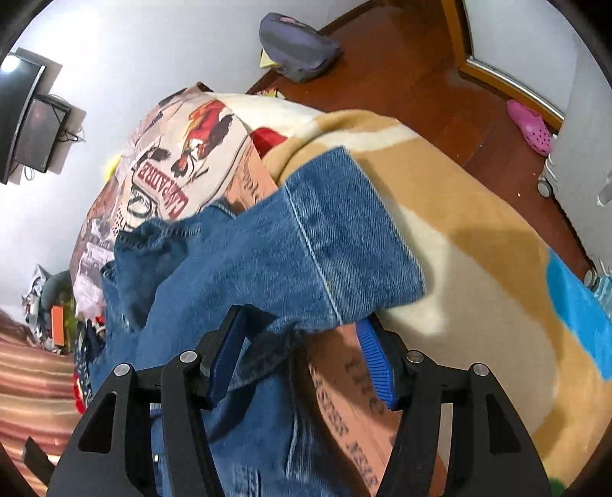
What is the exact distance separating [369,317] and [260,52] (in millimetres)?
1527

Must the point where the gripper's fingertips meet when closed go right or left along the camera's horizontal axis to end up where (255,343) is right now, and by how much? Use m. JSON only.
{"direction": "left", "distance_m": 0.023}

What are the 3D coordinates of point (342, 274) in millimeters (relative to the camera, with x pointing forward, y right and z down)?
(105, 20, 10)

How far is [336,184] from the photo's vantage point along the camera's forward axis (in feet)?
0.392

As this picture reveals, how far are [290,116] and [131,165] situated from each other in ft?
1.319

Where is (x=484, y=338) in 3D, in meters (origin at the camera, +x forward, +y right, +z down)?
(0.082, 0.089, 0.041)

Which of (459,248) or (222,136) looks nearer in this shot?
(459,248)

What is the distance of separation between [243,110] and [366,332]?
0.374 meters

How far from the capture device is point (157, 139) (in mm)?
409

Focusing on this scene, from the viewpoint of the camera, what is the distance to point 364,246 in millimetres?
107

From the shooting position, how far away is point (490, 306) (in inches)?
3.38

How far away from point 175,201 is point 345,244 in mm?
295

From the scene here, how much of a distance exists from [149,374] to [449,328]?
0.425 feet

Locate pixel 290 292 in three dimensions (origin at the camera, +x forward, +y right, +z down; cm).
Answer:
(11.2, -0.4, 1.9)

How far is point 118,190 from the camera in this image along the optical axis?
0.510 m

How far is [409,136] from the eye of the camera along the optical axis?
15.2 cm

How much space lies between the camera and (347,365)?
115 mm

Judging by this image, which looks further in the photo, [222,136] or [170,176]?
[170,176]

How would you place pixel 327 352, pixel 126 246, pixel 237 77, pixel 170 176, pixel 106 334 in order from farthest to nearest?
pixel 237 77 > pixel 170 176 > pixel 106 334 > pixel 126 246 > pixel 327 352

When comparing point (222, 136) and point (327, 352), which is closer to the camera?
point (327, 352)

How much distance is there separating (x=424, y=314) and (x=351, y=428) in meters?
0.076

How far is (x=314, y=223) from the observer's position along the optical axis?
114 millimetres

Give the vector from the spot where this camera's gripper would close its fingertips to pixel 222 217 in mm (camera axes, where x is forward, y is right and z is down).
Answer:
(55, -63, -66)

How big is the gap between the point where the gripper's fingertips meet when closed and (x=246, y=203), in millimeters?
113

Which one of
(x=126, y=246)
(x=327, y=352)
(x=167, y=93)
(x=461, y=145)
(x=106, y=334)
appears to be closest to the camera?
(x=327, y=352)

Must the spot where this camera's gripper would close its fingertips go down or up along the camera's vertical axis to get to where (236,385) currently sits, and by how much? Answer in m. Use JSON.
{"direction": "down", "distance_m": 0.039}

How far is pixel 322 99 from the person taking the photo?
0.901 meters
